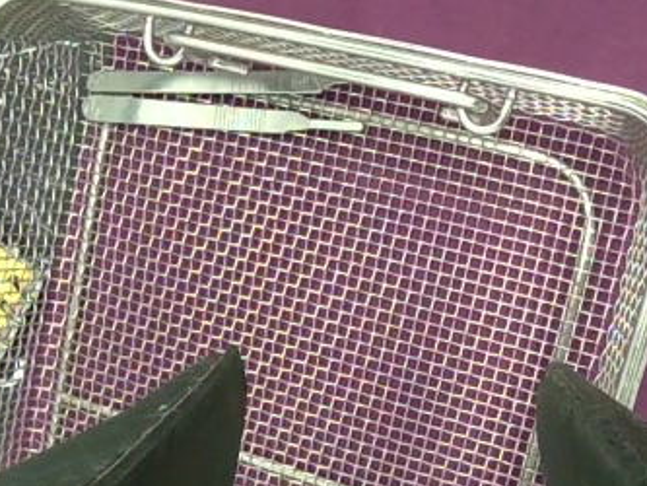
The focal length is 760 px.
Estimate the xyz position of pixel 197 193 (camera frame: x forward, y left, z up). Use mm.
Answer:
(330, 53, 21)

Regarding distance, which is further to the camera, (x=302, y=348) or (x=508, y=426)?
(x=302, y=348)

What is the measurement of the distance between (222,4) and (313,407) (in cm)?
17.1

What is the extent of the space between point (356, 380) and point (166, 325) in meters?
0.087

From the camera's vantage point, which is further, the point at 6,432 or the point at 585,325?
the point at 6,432

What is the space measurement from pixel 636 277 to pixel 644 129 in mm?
54

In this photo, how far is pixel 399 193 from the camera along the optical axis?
0.304 m

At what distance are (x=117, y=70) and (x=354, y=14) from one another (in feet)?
0.342

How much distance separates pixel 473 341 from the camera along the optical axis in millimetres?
297

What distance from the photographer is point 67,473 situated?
0.090m

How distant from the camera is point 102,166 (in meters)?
0.343

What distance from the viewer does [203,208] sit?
1.077 ft

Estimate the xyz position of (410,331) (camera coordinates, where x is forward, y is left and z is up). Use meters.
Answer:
(0.301, -0.035, -0.035)

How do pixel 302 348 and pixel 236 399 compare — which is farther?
pixel 302 348

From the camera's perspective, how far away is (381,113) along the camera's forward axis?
30.2cm

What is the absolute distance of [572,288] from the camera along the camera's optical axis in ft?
0.924

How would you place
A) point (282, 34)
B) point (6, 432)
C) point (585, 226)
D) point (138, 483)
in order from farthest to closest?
point (6, 432) > point (585, 226) > point (282, 34) > point (138, 483)

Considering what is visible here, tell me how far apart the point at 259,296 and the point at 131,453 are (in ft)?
0.745

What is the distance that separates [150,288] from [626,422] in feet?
0.867

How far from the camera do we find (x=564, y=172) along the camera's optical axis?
28.1 centimetres

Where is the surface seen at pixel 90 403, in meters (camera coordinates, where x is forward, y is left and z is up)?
(0.349, 0.104, -0.072)

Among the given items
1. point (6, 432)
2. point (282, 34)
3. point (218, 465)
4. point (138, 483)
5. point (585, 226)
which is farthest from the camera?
point (6, 432)

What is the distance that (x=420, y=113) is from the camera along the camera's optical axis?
29.8 centimetres
